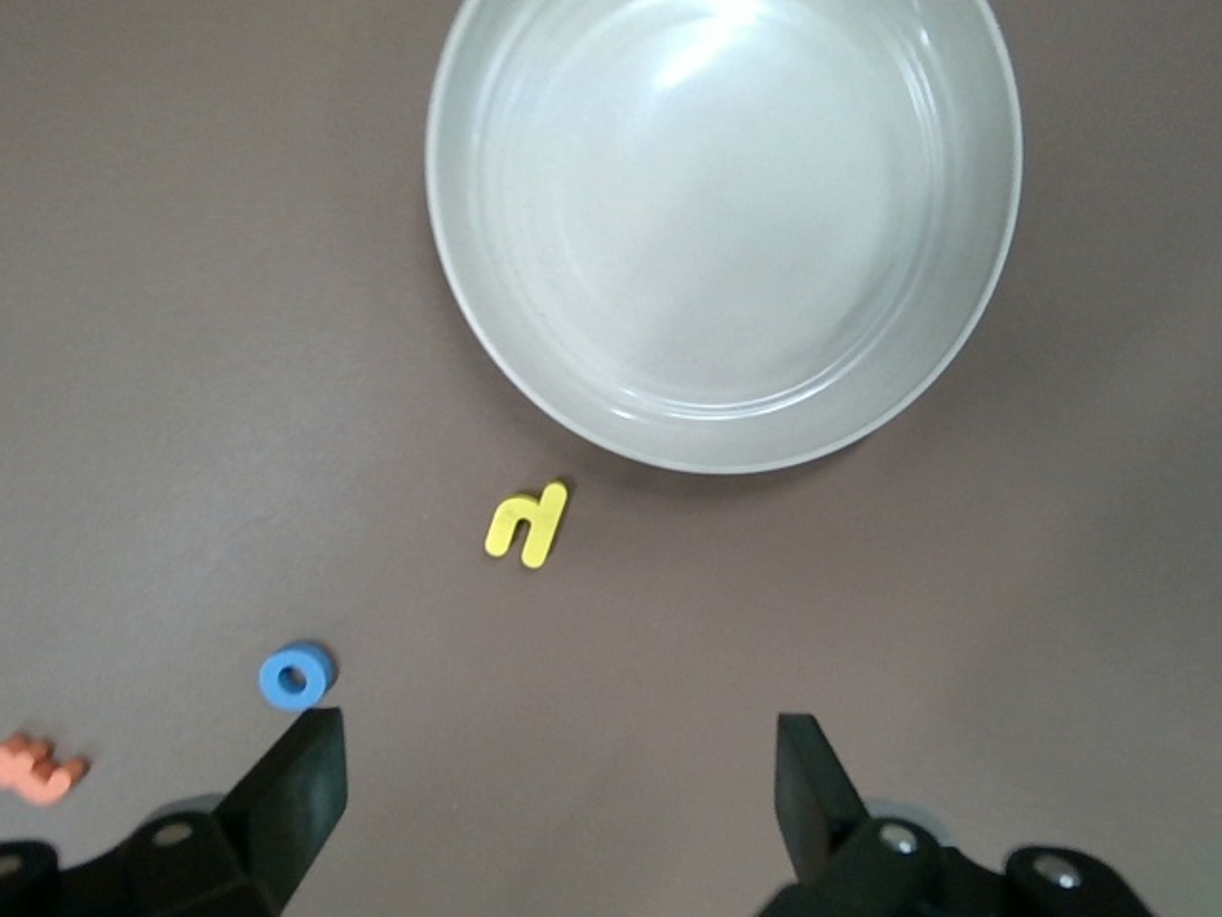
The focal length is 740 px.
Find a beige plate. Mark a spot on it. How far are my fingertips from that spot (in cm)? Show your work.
Where the fingertips would meet: pixel (567, 730), depth: about 16.4 cm
Beige plate: pixel (724, 213), depth: about 26.5 cm
Forward = object depth - fingertip depth = 26.5 - 16.4 = 10.1 cm
Right of the fingertips: about 5.0 cm
Down from the fingertips: about -14.9 cm
Distance = sqrt(forward^2 + right^2 + down^2) = sqrt(10.1^2 + 5.0^2 + (-14.9)^2) = 18.7 cm
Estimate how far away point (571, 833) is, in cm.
30.8
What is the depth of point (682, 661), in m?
0.297
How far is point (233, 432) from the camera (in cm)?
27.1
